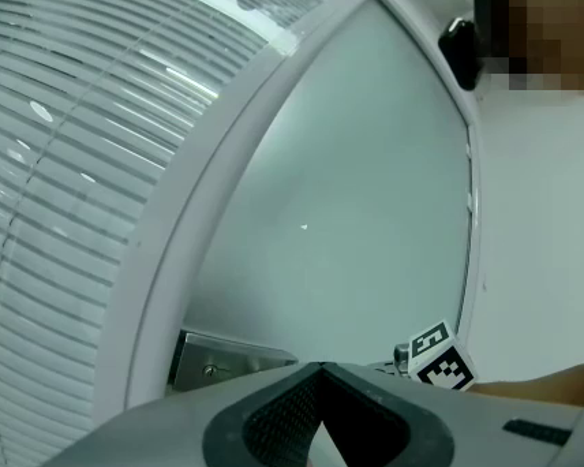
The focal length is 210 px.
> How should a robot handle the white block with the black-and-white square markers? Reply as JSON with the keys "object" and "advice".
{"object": "white block with black-and-white markers", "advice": "Approach slowly, avoid scratching or covering the printed patterns, and grip it gently by its edges if it has to be moved."}
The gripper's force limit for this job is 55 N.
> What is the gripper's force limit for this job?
The gripper's force limit for this job is 55 N.
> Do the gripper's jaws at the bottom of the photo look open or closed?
The jaws seem to be closed or nearly closed, though their tips are hard to make out.
> Say the depth of the spot at pixel column 341, row 348. Report lengths in centimetres.
About 32.3 cm.
> Depth estimate for the spot at column 224, row 358, please. Report lengths in centimetres.
Estimated at 21.6 cm.
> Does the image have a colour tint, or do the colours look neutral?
The image has a cool, greenish tint over most of the scene.
> distance from camera to the door at column 340, row 232 in centimetres?
I'd estimate 35.2 cm.
> How far off is the spot at pixel column 422, row 370 from whoever took this picture in centimetres?
Its depth is about 16.1 cm.
